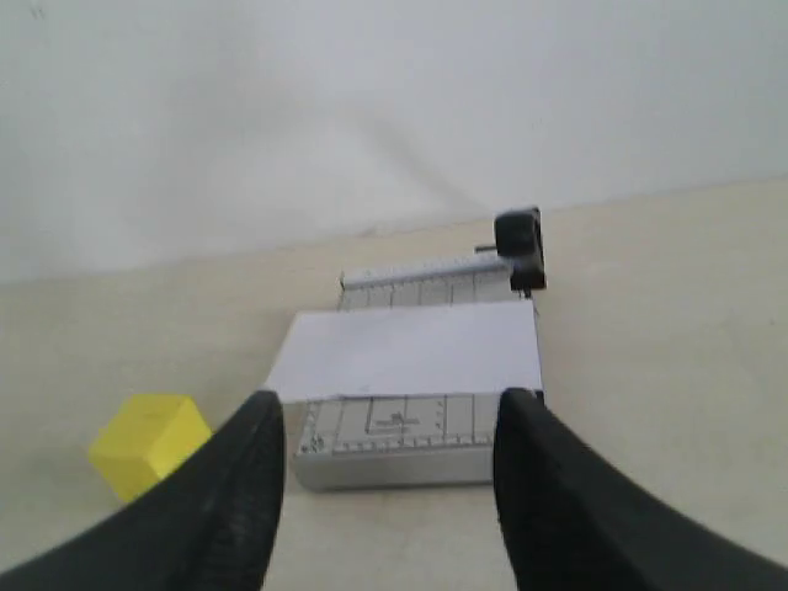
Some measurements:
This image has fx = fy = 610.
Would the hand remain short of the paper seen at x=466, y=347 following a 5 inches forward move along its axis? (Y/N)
Y
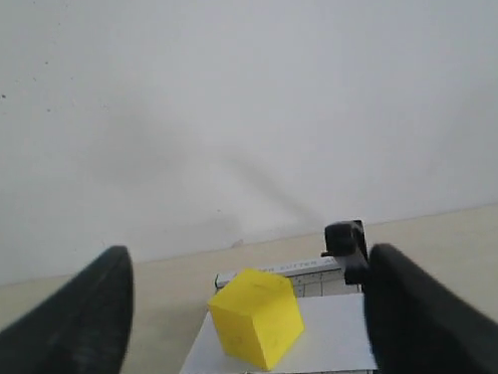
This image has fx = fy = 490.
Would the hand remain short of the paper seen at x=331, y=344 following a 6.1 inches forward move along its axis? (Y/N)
Y
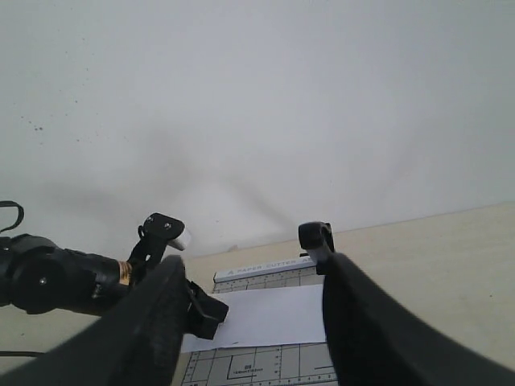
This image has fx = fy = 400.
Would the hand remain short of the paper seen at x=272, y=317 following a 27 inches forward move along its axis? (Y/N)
N
